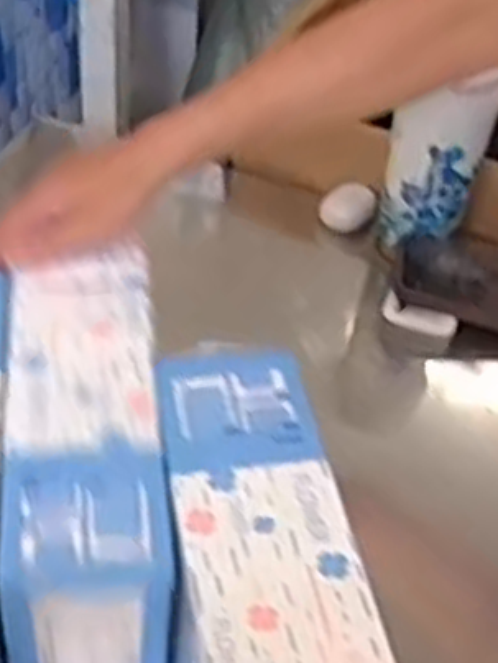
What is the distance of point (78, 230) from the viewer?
28.32 inches

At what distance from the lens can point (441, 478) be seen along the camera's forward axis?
41.19 inches

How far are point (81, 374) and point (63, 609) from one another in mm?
144

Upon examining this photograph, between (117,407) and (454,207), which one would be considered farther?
(454,207)

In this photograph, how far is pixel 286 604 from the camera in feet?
1.78

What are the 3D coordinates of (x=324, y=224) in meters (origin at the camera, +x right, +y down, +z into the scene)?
(0.068, -0.098, 1.024)

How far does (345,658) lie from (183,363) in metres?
0.21

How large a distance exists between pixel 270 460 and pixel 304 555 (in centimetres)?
6.5

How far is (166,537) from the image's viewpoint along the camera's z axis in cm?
57.1

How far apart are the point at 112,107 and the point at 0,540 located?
0.97 m

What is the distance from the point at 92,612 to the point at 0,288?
229mm

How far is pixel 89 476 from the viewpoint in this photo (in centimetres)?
59.1

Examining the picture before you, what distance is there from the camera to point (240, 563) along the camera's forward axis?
0.56 m

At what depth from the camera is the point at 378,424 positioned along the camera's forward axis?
1060mm

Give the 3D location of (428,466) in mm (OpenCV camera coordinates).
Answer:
(166, 127, 1049)

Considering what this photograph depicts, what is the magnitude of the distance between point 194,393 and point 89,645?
6.09 inches

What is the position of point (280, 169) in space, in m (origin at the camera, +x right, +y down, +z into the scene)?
(0.028, -0.148, 1.031)

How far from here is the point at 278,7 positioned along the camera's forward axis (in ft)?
5.12

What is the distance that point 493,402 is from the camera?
3.259 feet
